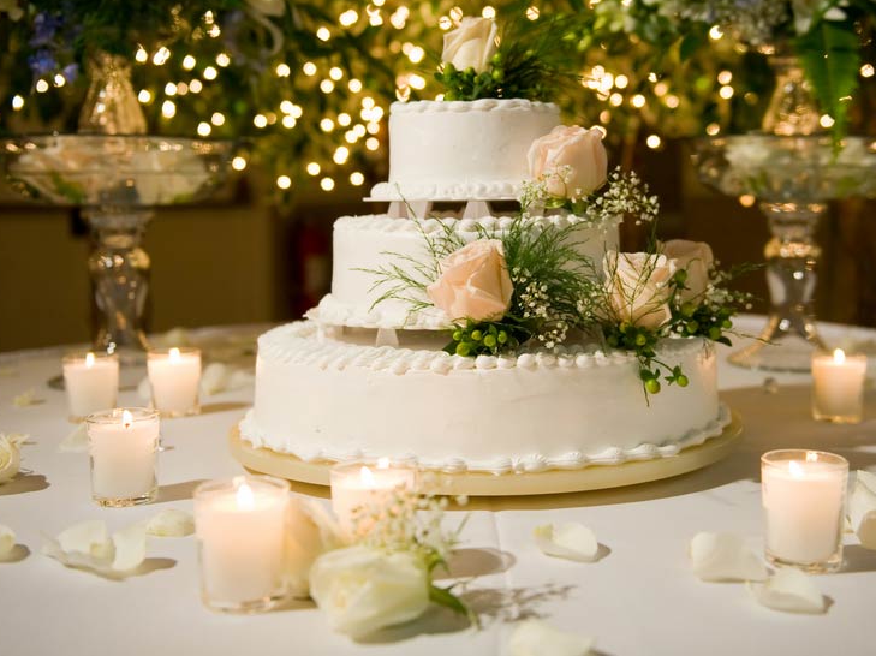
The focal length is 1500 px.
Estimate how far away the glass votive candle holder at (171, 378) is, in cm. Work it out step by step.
Opposite edges: (174, 347), (174, 417)
Actual size ≈ 6.1 cm
Apparent size = 417 - 347 = 70 px
Distance from the camera = focal length * actual size / apparent size = 1500 * 6.1 / 70 = 130.7 cm
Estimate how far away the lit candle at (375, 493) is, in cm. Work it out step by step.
Opposite edges: (329, 488), (416, 488)
Actual size ≈ 5.3 cm
Apparent size = 416 - 329 = 87 px
Distance from the camera = focal length * actual size / apparent size = 1500 * 5.3 / 87 = 91.4 cm
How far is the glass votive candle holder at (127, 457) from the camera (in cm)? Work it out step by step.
Opposite edges: (123, 408), (123, 506)
Actual size ≈ 6.7 cm
Apparent size = 506 - 408 = 98 px
Distance from the camera = focal length * actual size / apparent size = 1500 * 6.7 / 98 = 102.6 cm
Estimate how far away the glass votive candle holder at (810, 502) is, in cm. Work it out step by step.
Opposite edges: (804, 449), (804, 571)
Actual size ≈ 7.3 cm
Apparent size = 571 - 449 = 122 px
Distance from the camera = focal length * actual size / apparent size = 1500 * 7.3 / 122 = 89.8 cm
